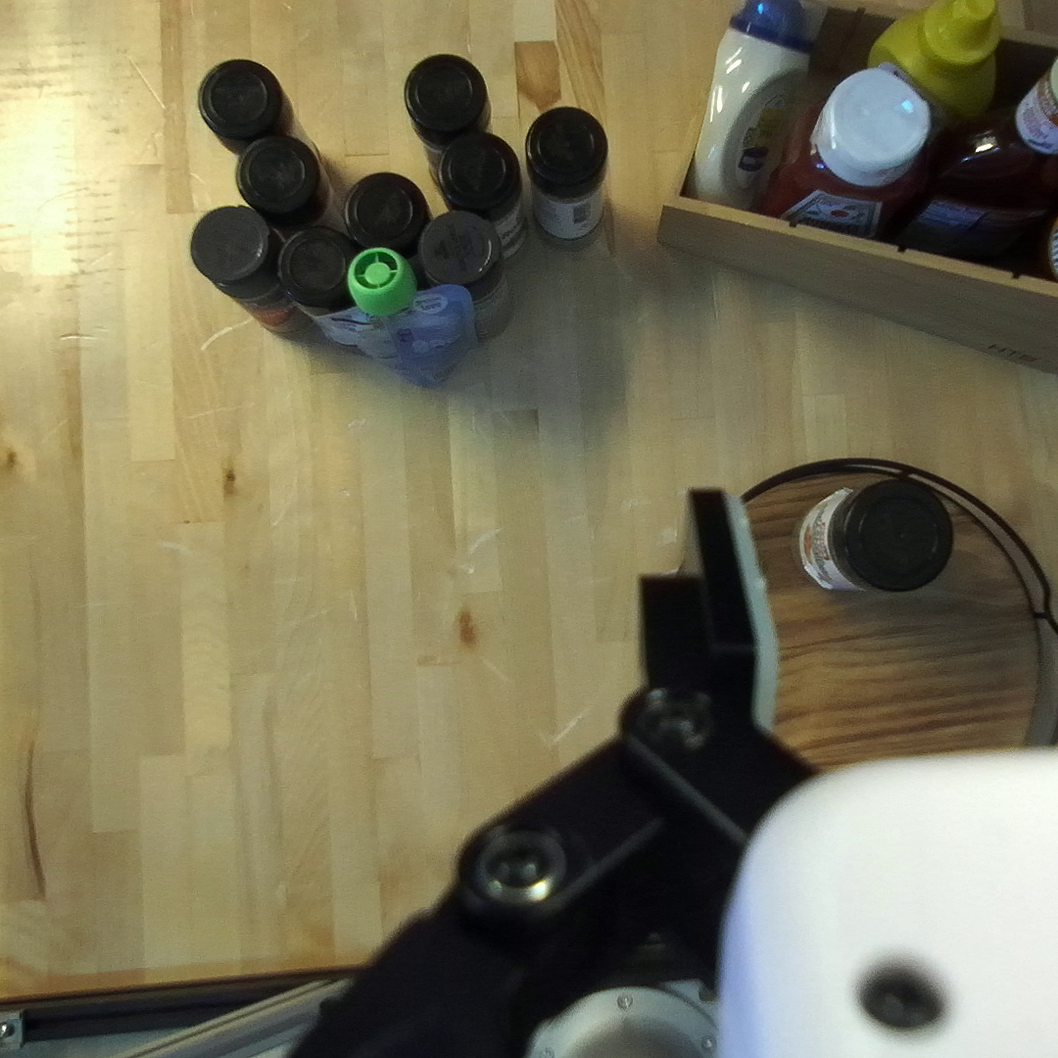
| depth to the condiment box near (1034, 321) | 0.590 m |
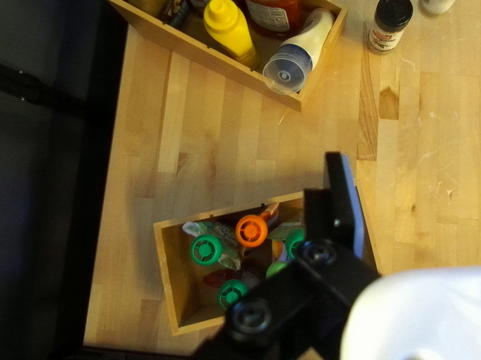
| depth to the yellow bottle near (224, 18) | 0.516 m |
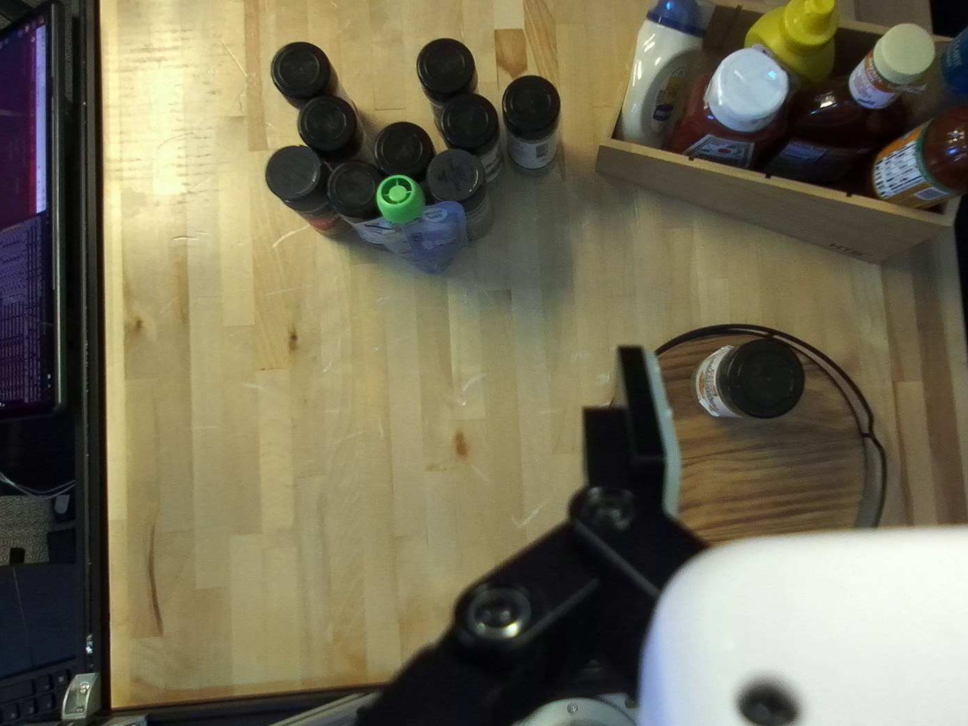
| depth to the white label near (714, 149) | 0.572 m |
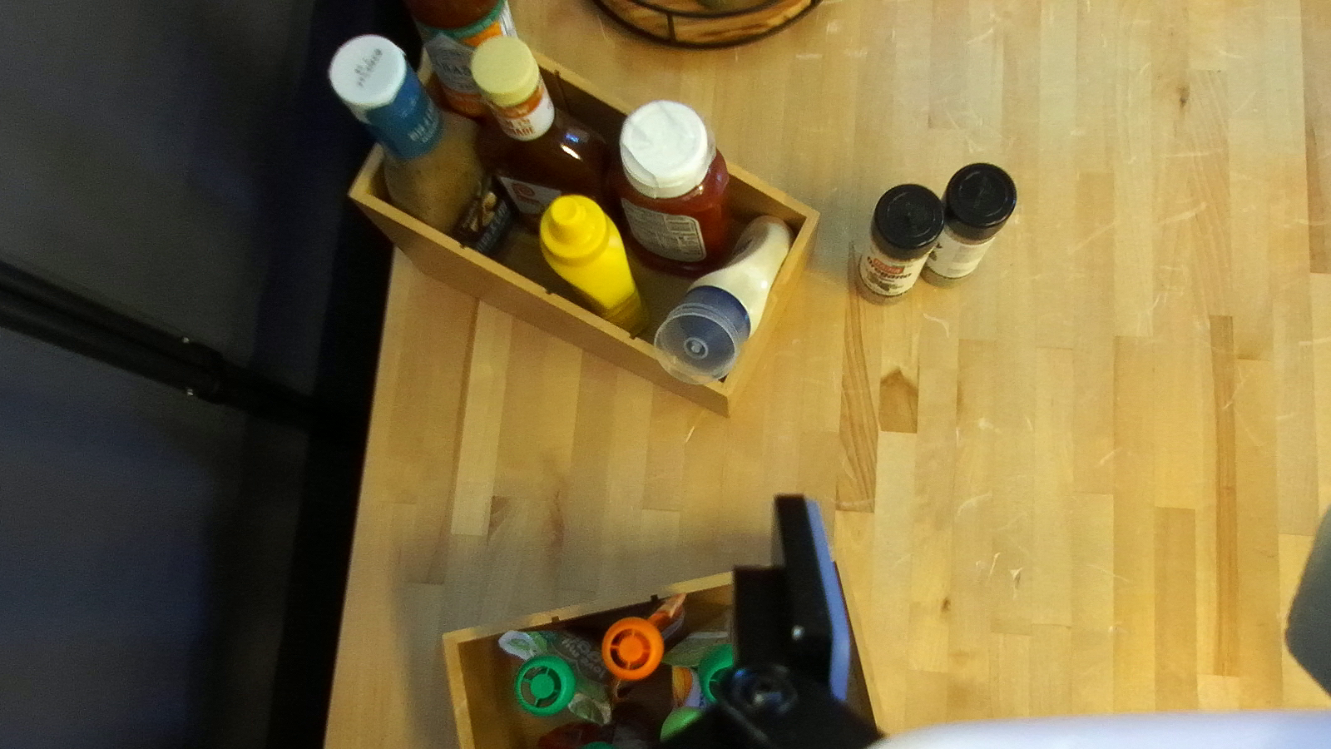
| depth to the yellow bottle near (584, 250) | 0.523 m |
